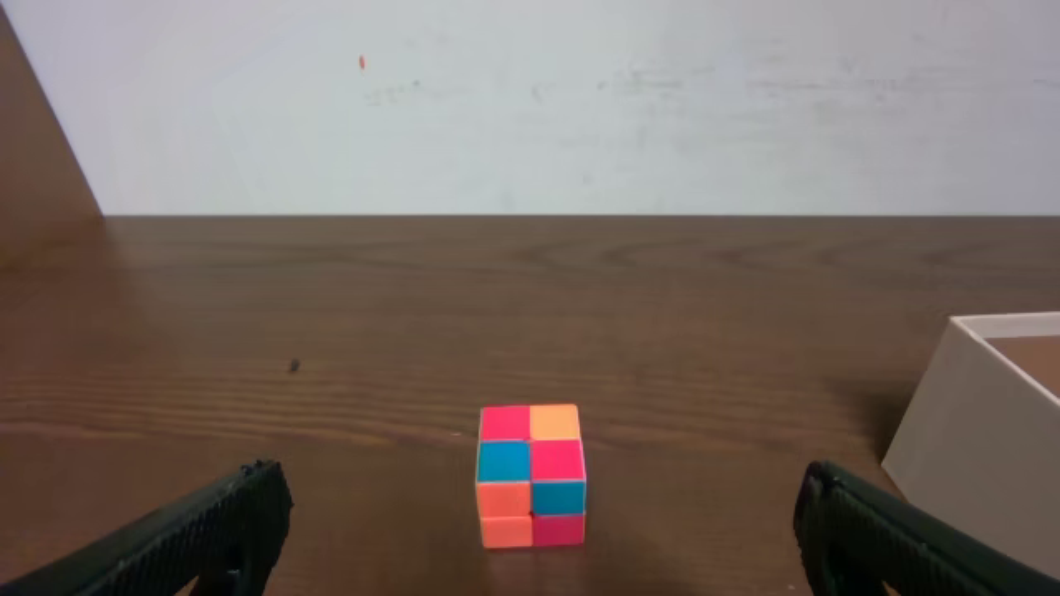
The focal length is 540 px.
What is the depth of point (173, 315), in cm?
45.2
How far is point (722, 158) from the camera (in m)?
0.57
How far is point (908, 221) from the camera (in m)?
0.59
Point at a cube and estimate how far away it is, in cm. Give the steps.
Pixel: (532, 456)
Opposite edges: (528, 407), (533, 546)
Size in the image = sqrt((533 - 528)^2 + (546 - 407)^2) = 139 px
True size ≈ 6.7 cm
Distance = focal length * true size / size in the image = 540 * 6.7 / 139 = 26.0 cm
